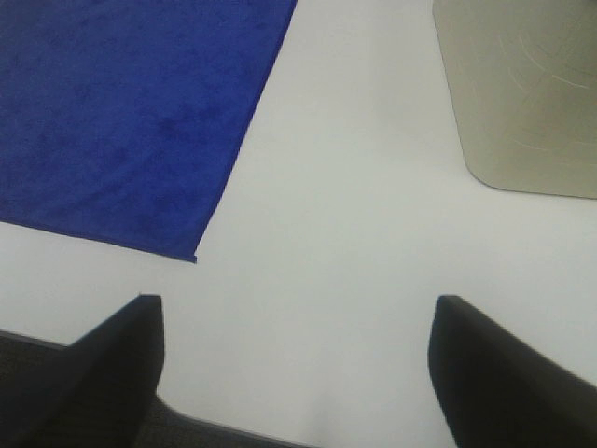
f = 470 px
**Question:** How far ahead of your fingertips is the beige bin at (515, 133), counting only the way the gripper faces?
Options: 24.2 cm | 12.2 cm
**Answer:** 24.2 cm

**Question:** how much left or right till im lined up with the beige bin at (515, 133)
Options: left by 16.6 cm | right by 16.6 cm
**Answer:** right by 16.6 cm

